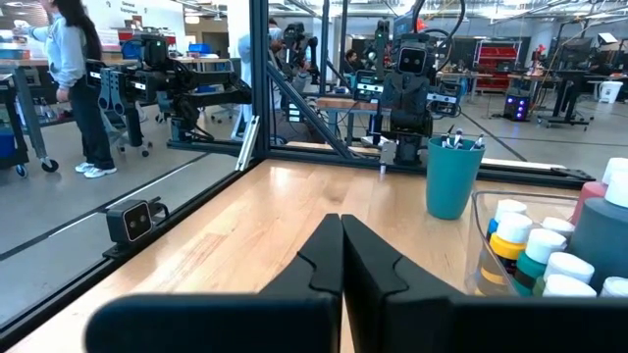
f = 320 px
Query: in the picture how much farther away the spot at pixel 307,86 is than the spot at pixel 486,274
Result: around 208cm
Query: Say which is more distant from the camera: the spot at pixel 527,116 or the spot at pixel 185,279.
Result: the spot at pixel 527,116
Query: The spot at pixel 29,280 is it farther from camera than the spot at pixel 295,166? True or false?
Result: true
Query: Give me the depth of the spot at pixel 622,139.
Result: around 440cm
